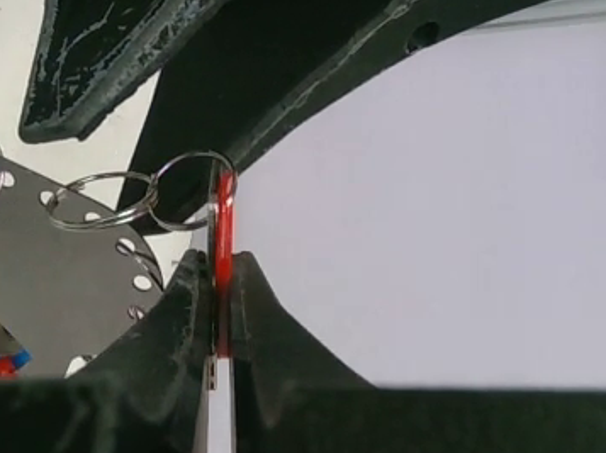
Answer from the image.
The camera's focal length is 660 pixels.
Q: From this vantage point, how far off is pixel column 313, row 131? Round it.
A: 94 centimetres
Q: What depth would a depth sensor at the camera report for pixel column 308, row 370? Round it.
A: 8 centimetres
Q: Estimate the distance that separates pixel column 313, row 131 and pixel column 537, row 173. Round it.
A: 30 centimetres
